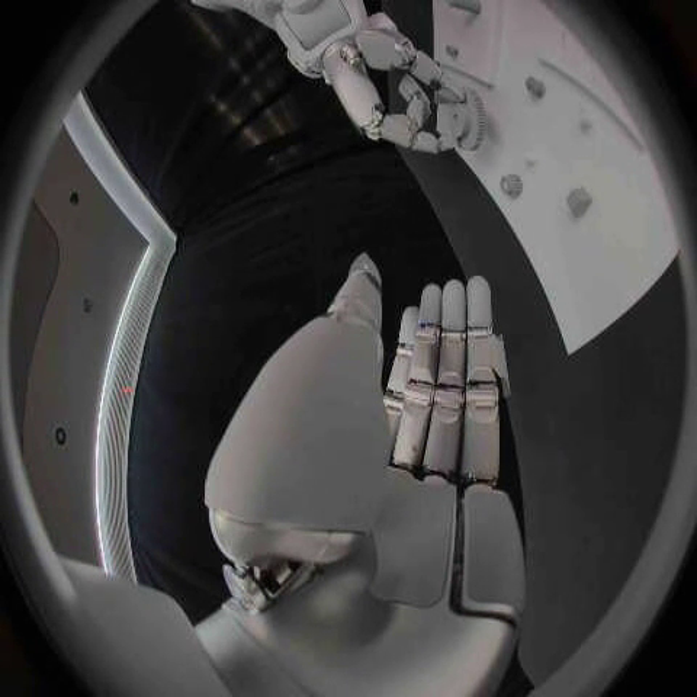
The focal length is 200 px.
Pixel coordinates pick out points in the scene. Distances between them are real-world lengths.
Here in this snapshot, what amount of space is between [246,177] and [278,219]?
76.0cm

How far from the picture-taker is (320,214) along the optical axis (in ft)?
3.338

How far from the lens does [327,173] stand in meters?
1.202

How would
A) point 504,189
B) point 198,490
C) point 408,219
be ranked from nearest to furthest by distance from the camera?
1. point 504,189
2. point 198,490
3. point 408,219

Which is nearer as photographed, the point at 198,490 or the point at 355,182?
the point at 198,490

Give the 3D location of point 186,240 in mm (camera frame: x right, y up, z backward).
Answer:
(-1469, 776, -1291)

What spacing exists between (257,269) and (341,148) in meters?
1.078

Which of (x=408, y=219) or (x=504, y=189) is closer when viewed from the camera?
(x=504, y=189)

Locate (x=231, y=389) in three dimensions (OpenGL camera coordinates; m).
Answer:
(-0.484, -0.133, -0.707)

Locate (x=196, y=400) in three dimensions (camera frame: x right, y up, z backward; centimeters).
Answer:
(-69.7, -18.5, -71.8)

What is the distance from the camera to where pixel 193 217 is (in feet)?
4.487

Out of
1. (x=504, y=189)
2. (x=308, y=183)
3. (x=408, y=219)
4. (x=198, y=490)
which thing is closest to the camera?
(x=504, y=189)

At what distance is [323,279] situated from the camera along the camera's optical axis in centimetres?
82.6

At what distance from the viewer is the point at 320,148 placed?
4.207 ft

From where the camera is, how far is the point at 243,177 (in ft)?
4.341

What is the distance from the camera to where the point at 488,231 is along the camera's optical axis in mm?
227

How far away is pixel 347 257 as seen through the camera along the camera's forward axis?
0.844 m

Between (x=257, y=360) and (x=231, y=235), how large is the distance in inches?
34.74

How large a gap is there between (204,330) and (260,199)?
3.001ft

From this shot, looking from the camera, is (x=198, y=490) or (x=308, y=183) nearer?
(x=198, y=490)

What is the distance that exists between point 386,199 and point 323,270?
531 millimetres

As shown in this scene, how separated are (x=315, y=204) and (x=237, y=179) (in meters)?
0.966

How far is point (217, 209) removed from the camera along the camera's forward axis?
4.435ft
